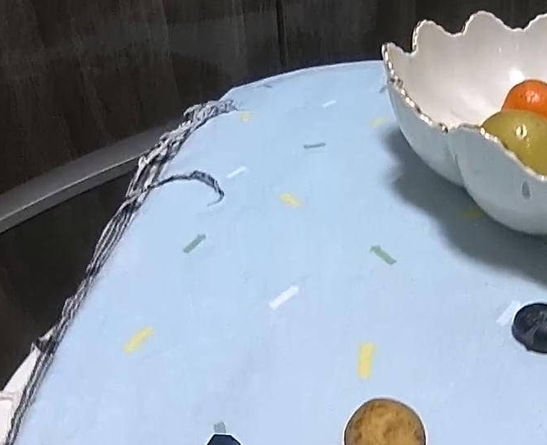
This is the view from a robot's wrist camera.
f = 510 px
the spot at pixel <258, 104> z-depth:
38.8 centimeters.
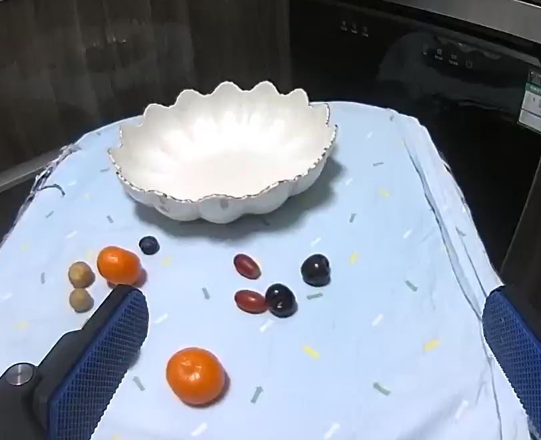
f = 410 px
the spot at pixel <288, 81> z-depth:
92.9 centimeters.
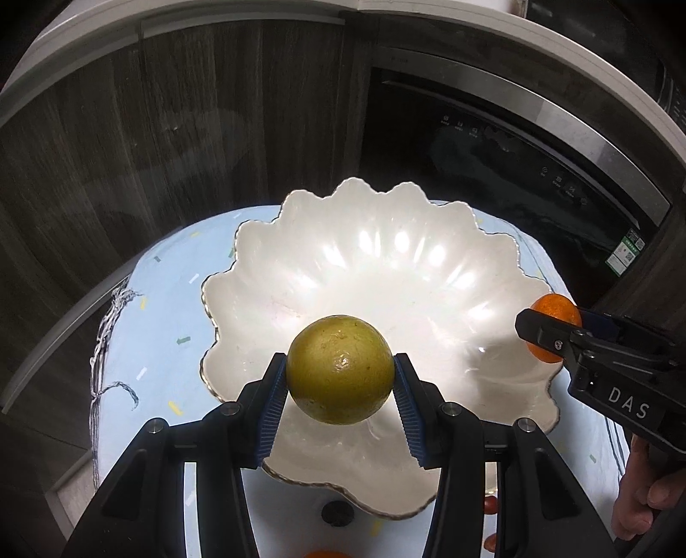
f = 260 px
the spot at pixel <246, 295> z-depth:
19.6 centimeters.
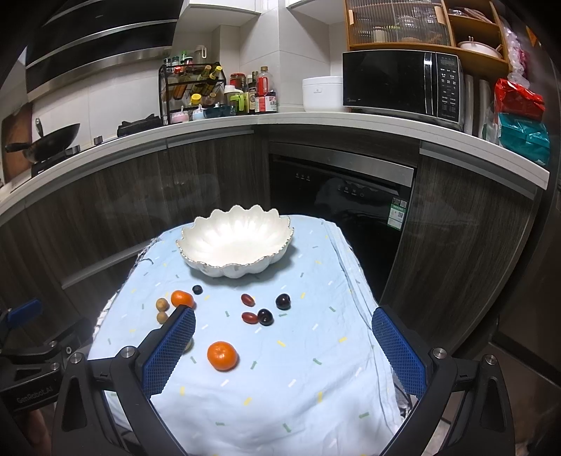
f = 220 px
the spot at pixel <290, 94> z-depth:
88.1 centimeters.
